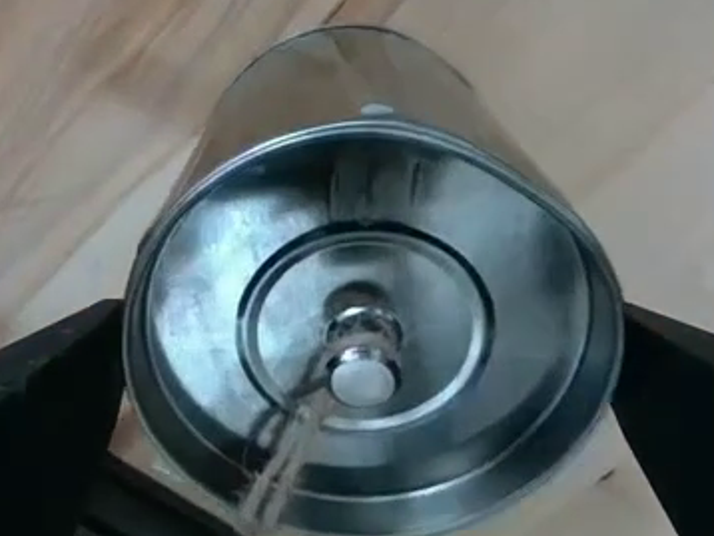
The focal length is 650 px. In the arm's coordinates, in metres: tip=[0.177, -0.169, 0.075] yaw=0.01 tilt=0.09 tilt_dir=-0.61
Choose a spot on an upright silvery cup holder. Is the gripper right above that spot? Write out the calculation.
Upright silvery cup holder: at (369, 357)
Spot straight below the gripper: (361, 338)
Gap right in the image ≈ -0.001 m
Gap up in the image ≈ 0.005 m, after correcting for the viewing angle (in raw pixels, the point is below the landing spot)
Image right, in the arm's axes = (cos(yaw), sin(yaw)) = (cos(0.01), sin(0.01)) = (1.000, 0.010)
Image up, in the arm's axes = (-sin(yaw), cos(yaw)) = (-0.010, 1.000)
Move = gap right · image right + gap up · image up = -0.001 · (1.000, 0.010) + 0.005 · (-0.010, 1.000) = (-0.001, 0.005) m
Target = tip + move = (0.177, -0.169) + (-0.001, 0.005) = (0.176, -0.164) m
Length of the move = √((-0.001)² + 0.005²) = 0.005 m
Lined up (within 0.02 m)? 0.005 < 0.02, so yes
